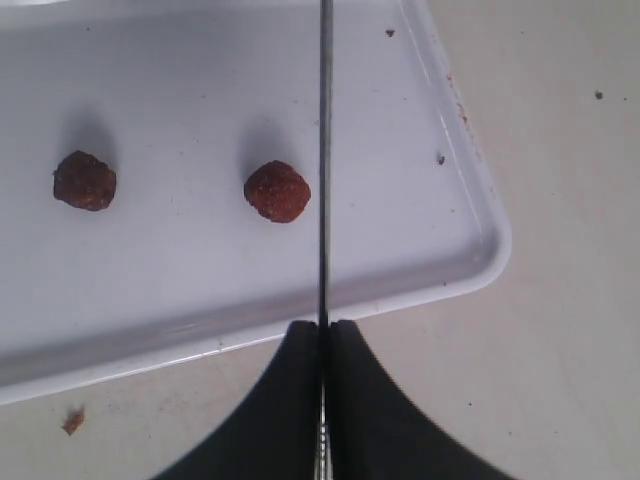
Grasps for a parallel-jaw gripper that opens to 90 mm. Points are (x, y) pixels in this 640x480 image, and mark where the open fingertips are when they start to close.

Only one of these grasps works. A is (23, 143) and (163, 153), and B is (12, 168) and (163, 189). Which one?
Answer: B

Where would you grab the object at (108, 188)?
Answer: [[33, 215], [135, 160]]

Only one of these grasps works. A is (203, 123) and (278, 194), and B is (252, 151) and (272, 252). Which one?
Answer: B

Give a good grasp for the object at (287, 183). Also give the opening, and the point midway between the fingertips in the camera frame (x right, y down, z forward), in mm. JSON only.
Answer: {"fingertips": [[238, 163], [315, 235]], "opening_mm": 49, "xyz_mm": [-20, -10, 229]}

